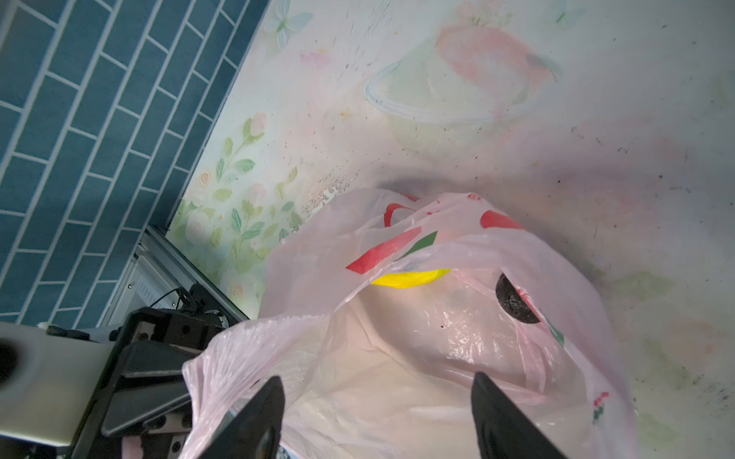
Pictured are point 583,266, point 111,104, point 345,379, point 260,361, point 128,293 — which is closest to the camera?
point 260,361

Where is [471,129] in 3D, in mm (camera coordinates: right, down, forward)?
(146, -142, 369)

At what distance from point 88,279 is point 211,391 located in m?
0.645

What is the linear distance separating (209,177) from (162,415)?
49.3cm

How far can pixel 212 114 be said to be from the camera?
1.890 ft

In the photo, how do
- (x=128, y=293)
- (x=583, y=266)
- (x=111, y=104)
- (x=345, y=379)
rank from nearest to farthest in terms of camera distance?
(x=583, y=266) → (x=345, y=379) → (x=111, y=104) → (x=128, y=293)

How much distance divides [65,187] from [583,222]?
31.57 inches

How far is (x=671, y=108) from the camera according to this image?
0.294 m

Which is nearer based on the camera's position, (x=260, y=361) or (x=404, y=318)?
(x=260, y=361)

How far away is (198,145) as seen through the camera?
1.913 ft

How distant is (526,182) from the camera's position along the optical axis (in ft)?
1.099

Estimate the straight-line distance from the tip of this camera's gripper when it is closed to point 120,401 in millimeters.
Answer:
150

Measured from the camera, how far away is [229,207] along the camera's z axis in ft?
1.681

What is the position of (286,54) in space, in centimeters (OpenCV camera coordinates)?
(-16.3, -33.6, 51.2)

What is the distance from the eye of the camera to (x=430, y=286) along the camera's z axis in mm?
358

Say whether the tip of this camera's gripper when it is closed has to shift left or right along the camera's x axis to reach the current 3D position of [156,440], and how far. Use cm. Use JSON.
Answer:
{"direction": "left", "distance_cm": 12.8}

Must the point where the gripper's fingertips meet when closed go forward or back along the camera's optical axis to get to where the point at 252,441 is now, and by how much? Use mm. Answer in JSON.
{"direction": "back", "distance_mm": 23}

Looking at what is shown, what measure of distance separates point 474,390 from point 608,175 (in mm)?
348

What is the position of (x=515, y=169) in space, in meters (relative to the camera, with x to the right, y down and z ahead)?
(0.194, -0.082, 0.342)

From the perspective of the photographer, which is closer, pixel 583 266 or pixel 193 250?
pixel 583 266

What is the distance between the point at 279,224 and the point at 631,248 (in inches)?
19.25

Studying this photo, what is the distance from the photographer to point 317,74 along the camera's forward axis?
0.479m

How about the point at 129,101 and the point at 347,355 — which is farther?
the point at 129,101

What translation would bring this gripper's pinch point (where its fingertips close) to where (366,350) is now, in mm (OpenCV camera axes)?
(-3, 106, 281)

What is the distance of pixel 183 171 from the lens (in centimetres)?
58.6

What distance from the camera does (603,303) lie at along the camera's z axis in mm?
291

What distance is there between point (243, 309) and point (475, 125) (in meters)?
0.476
